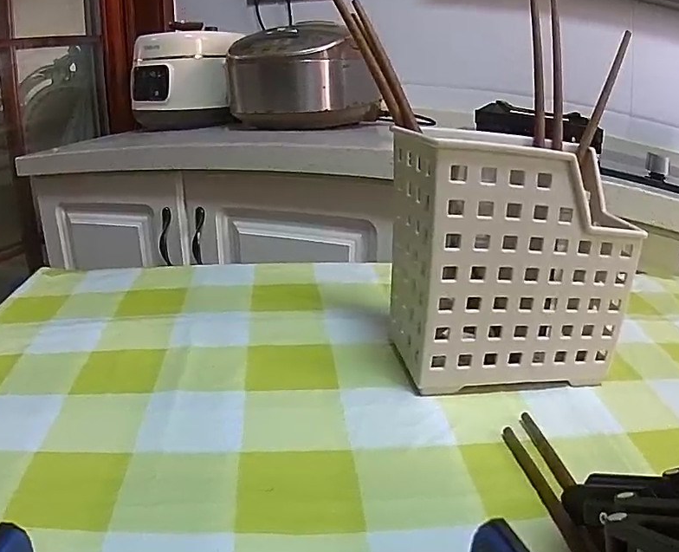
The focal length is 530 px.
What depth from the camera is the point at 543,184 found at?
0.898 feet

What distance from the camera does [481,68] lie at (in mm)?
1132

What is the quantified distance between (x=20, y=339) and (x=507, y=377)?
0.35 metres

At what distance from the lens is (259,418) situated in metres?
0.28

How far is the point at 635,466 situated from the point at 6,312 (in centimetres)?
49.4

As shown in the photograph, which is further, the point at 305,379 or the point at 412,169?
the point at 305,379

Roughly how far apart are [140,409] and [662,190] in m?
0.66

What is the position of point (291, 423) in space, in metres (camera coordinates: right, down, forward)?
(-0.025, 0.079, 0.278)

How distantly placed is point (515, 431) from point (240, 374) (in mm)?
169

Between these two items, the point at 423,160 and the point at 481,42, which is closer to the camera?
the point at 423,160

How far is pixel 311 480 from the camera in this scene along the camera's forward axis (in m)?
0.24

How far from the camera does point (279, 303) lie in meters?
0.43

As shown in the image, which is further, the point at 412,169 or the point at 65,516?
the point at 412,169

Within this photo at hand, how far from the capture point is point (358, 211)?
73.9 centimetres

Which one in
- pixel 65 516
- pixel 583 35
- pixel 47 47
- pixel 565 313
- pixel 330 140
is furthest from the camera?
pixel 47 47

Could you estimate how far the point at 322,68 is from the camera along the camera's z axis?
0.91 metres

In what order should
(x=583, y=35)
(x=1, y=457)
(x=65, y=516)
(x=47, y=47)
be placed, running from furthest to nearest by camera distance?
(x=47, y=47) > (x=583, y=35) > (x=1, y=457) > (x=65, y=516)

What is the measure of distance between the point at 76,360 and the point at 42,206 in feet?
2.57

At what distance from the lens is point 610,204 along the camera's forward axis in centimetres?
58.6

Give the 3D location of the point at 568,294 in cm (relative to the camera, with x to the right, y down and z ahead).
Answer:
(13.6, 0.6, 29.7)

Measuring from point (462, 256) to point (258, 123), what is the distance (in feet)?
2.49

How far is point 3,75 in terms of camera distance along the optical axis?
3.294 ft

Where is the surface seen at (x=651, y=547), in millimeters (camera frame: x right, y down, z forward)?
(93, 70, 119)
